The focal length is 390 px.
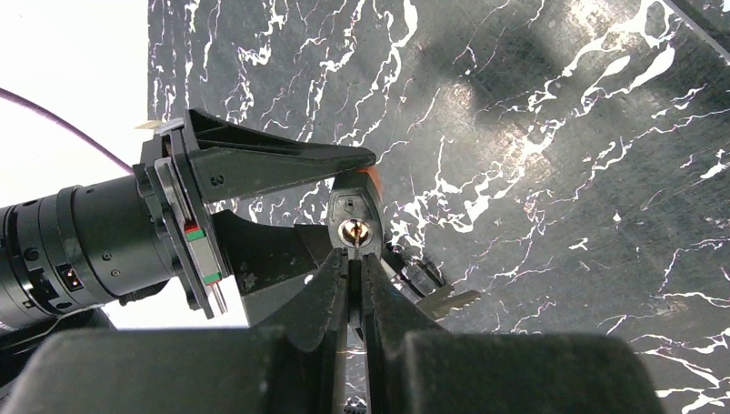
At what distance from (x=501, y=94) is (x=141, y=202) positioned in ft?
0.79

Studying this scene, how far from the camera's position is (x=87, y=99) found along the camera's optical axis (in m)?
0.68

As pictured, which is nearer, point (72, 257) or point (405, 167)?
point (72, 257)

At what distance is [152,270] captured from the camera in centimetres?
18.3

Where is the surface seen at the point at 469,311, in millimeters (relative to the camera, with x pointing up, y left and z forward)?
(-106, -106, 398)

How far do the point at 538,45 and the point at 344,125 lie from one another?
202 mm

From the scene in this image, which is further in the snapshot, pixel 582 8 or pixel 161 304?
pixel 161 304

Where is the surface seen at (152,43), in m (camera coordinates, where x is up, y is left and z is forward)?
(0.260, 0.338, 0.616)

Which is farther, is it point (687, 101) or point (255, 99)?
point (255, 99)

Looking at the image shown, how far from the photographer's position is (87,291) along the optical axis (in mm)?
175

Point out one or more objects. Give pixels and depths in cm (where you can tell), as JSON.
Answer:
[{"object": "padlock", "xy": [357, 202], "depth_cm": 17.0}, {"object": "keyhole", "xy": [354, 228], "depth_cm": 17.3}, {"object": "silvery blade", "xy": [434, 297]}]

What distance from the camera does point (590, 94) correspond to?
9.73 inches

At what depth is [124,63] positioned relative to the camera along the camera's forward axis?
667 millimetres

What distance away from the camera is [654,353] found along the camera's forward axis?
28.9 centimetres

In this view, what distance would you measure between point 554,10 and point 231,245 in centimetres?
24.0

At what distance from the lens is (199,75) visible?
559 millimetres

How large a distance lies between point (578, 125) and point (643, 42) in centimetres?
5.7

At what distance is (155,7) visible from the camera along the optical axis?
1.845 feet
